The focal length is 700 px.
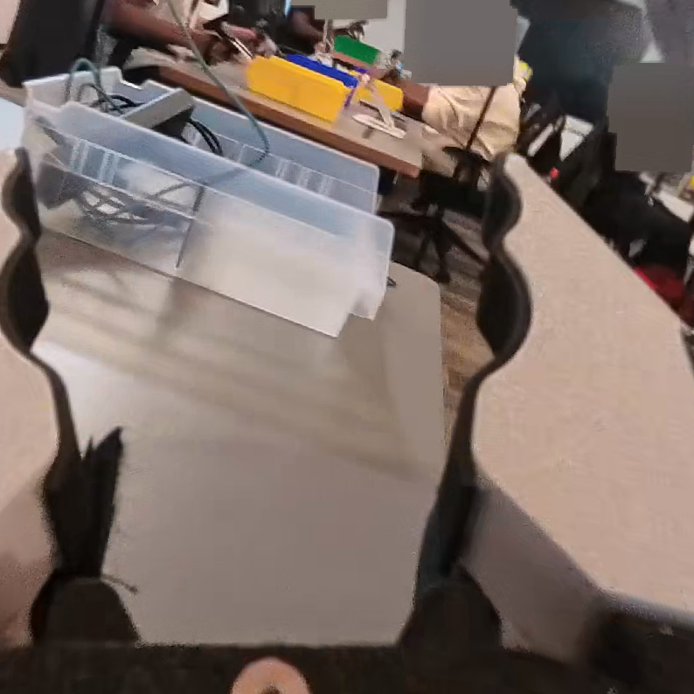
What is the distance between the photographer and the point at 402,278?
744 mm

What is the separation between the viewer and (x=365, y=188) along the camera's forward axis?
68.5 cm

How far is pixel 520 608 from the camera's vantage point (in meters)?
0.08

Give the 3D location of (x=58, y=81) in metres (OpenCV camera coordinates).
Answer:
(-0.224, -0.206, 0.497)

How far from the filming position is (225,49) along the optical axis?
2133 mm

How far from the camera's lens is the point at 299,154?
26.37 inches

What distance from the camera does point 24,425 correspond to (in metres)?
0.07

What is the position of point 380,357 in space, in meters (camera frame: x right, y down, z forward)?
(0.022, 0.002, 0.550)

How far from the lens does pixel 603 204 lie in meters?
4.25

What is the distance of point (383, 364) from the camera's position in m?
0.54

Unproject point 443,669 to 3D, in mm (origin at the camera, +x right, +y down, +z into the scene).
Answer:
(6, 23, 58)

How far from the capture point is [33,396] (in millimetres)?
77
